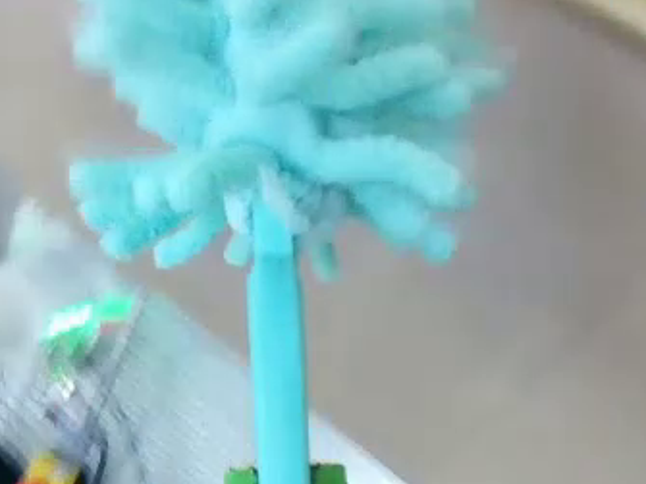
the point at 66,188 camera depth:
684 millimetres
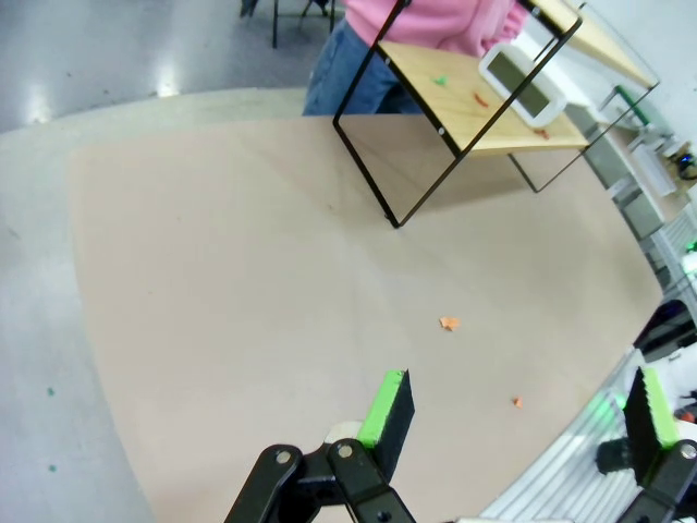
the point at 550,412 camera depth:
586 millimetres
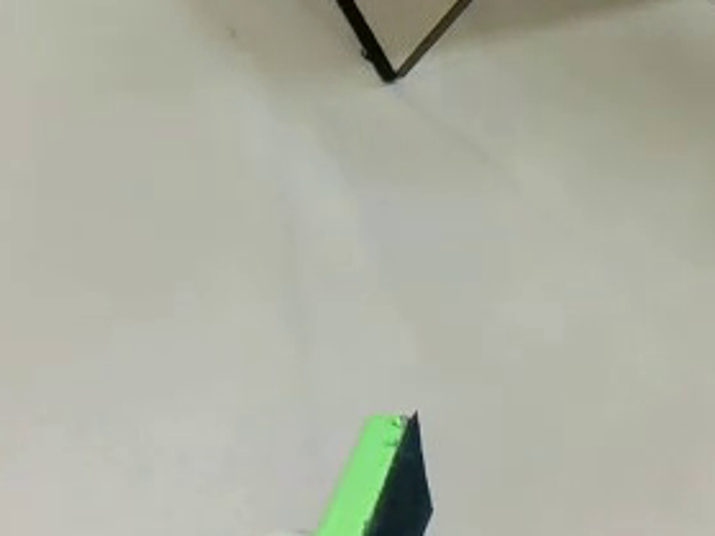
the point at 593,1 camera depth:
793 millimetres
